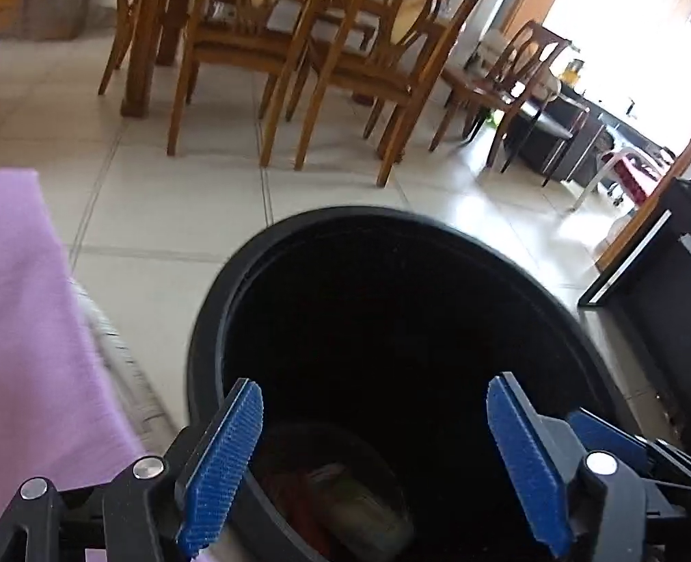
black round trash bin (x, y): (221, 313)
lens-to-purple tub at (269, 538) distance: Not visible.
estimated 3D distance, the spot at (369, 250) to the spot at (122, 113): 1.9 m.
